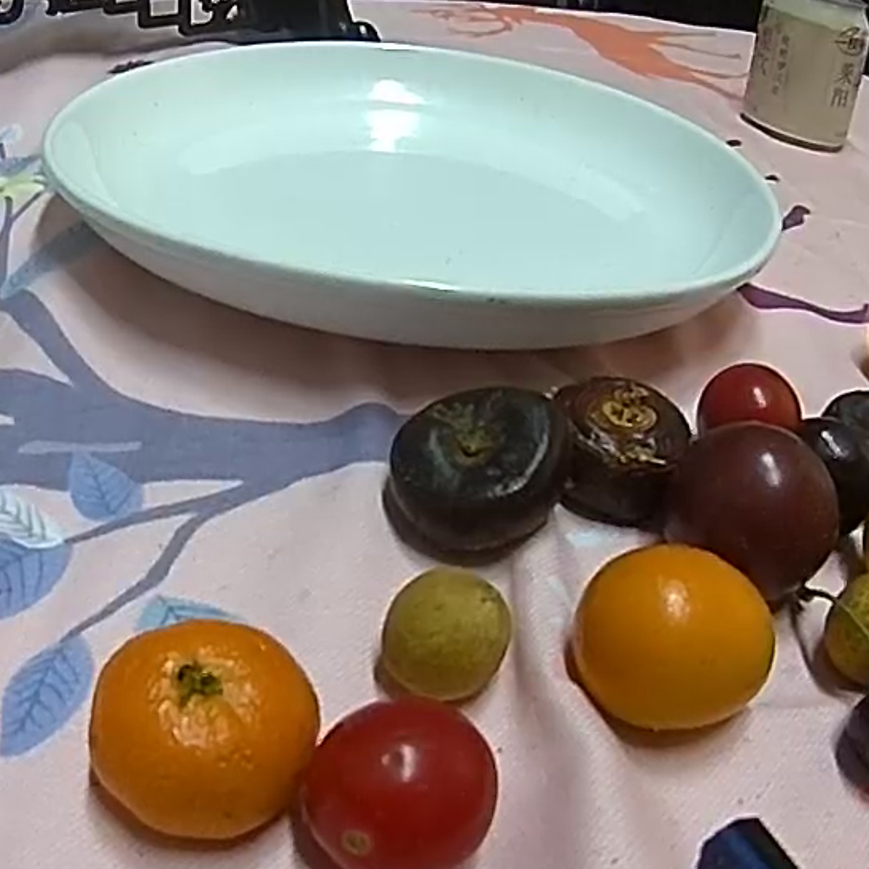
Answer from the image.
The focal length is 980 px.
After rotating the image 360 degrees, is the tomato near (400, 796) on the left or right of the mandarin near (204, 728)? right
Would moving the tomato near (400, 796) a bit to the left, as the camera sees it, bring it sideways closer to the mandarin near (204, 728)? yes
